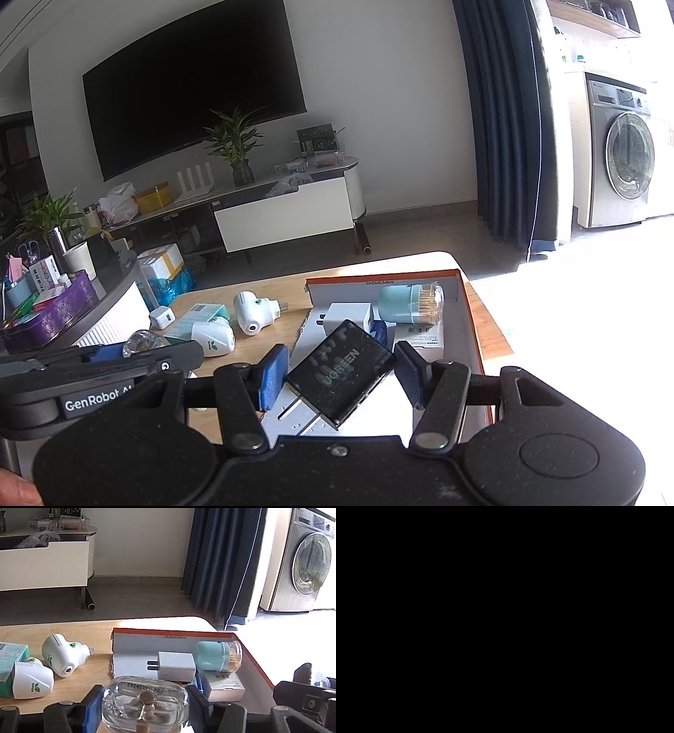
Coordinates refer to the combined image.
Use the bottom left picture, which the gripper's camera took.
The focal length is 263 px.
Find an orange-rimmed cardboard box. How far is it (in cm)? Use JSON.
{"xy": [175, 634], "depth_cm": 45.9}
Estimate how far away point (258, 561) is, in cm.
129.6
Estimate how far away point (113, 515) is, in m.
1.543
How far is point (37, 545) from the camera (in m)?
1.116
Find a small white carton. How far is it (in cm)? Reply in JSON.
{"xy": [226, 687], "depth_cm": 36.6}
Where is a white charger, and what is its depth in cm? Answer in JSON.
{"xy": [177, 666], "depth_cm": 34.6}
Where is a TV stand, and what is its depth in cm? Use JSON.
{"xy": [27, 559], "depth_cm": 110.4}
